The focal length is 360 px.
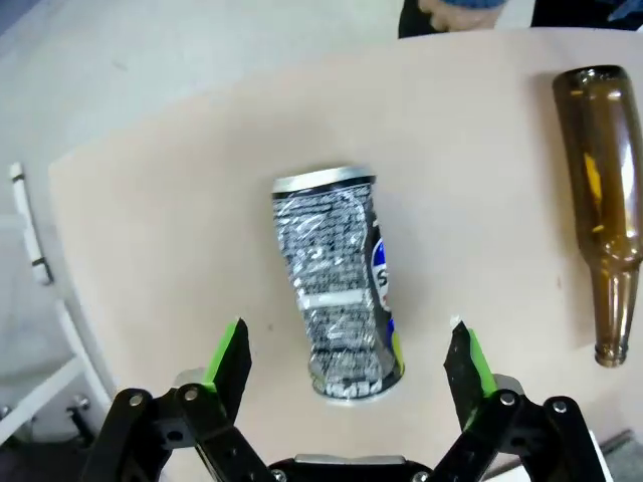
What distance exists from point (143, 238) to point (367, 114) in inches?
6.00

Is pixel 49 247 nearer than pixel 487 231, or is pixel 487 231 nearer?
pixel 487 231

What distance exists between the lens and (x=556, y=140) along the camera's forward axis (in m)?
0.198

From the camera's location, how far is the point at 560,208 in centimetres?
20.5

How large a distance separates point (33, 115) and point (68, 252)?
1.245 m

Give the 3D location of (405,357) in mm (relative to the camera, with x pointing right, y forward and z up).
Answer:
(48, 218, -61)

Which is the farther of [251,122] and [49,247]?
[49,247]

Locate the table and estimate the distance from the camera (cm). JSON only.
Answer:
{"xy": [152, 252], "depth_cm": 20.4}

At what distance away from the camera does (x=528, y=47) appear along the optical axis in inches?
7.34

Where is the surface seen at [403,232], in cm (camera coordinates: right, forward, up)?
(4.3, 20.5, 1.6)

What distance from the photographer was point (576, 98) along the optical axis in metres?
0.163

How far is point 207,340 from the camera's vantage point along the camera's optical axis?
0.698ft

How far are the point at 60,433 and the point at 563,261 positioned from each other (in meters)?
2.056

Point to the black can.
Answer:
(337,282)

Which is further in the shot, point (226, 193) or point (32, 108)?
point (32, 108)

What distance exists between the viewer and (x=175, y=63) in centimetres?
90.8

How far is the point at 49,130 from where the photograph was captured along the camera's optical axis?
929 mm

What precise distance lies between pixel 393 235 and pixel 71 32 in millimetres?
1382

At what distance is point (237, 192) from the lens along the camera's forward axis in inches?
7.87
